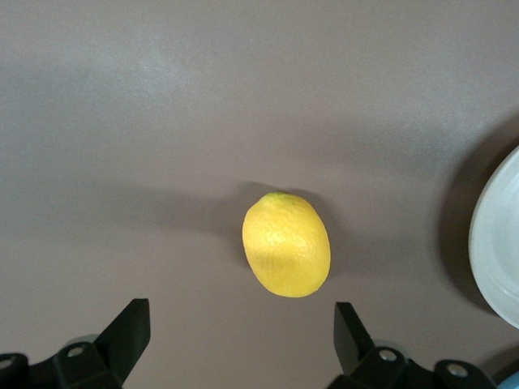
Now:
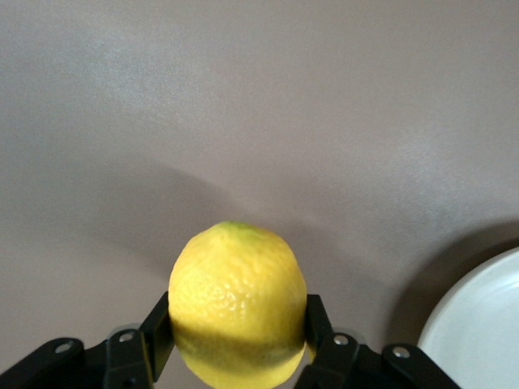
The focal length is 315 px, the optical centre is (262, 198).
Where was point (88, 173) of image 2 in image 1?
[156, 150]
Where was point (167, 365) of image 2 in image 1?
[254, 297]
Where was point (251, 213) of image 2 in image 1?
[298, 151]
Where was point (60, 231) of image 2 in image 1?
[144, 204]
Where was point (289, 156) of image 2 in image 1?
[321, 94]
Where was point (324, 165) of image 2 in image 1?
[353, 94]
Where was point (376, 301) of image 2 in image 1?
[424, 205]
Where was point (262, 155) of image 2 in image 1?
[297, 98]
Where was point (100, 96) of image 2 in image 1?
[151, 81]
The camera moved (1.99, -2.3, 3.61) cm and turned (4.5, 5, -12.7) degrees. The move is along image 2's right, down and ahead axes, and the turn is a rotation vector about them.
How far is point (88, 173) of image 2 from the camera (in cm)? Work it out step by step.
In image 1: (156, 150)
Lens distortion: small
With the camera's turn undone = (156, 150) rotated by (-4.5, -5, 12.7) degrees = (137, 148)
Parallax in x = 137 − 88 = 49 px
Pixels from centre = 137 − 262 = -125 px
Depth = (focal length × move right − pixels from centre × move ahead) ÷ parallax = (315 × 1.99 − (-125) × 3.61) ÷ 49 = (626.85 − (-451.25)) ÷ 49 = 1078.1 ÷ 49 = 22.0 cm
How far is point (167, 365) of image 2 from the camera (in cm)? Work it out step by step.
In image 1: (254, 297)
Lens distortion: small
With the camera's turn undone = (254, 297) rotated by (-4.5, -5, 12.7) degrees = (201, 318)
Parallax in y = 318 − 365 = -47 px
Pixels from centre = 318 − 198 = 120 px
Depth = (focal length × move down − pixels from centre × move ahead) ÷ parallax = (315 × (-2.3) − 120 × 3.61) ÷ (-47) = (-724.5 − 433.2) ÷ (-47) = -1157.7 ÷ (-47) = 24.6 cm
